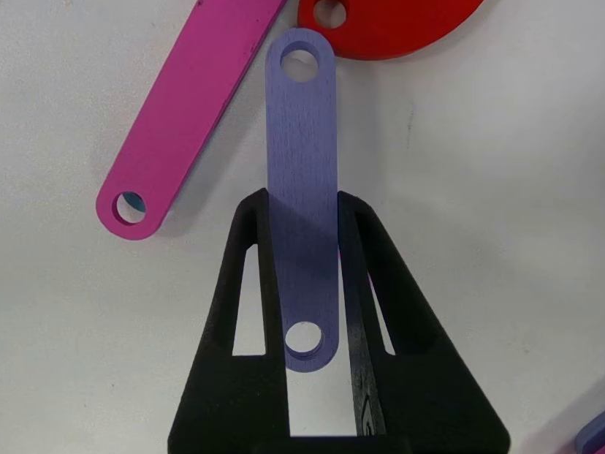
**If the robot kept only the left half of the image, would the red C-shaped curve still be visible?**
No

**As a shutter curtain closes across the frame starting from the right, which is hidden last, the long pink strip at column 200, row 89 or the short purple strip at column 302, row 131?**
The long pink strip

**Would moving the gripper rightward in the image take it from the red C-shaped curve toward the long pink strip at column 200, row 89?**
No

